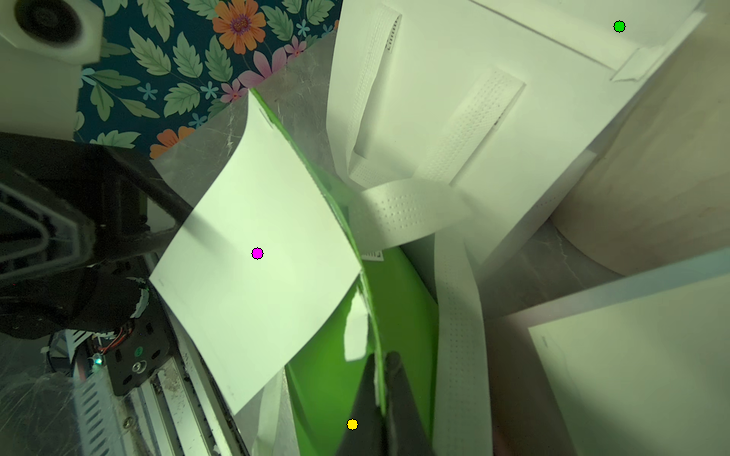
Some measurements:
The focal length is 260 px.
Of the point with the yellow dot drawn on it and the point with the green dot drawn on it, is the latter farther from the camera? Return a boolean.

true

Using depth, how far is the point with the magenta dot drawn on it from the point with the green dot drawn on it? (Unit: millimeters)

181 millimetres

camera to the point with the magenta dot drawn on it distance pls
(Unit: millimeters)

121 millimetres

